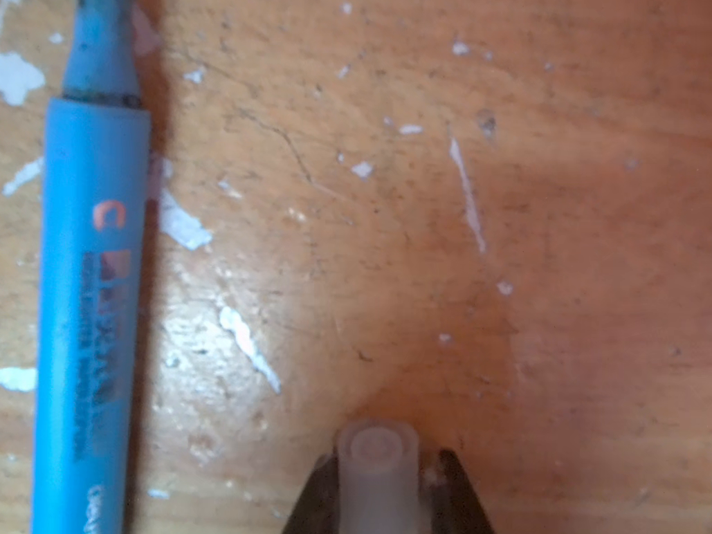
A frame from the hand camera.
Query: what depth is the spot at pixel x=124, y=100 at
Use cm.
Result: Somewhere near 7.7 centimetres.
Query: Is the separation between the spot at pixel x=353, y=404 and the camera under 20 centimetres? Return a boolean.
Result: true
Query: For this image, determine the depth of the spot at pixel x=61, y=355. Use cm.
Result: It's 8.4 centimetres away.
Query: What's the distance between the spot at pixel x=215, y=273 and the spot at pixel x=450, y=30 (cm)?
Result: Just about 6.1 centimetres.
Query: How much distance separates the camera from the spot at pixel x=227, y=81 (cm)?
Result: 8.3 centimetres from the camera.
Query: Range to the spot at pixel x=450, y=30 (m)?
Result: Somewhere near 0.077 metres.
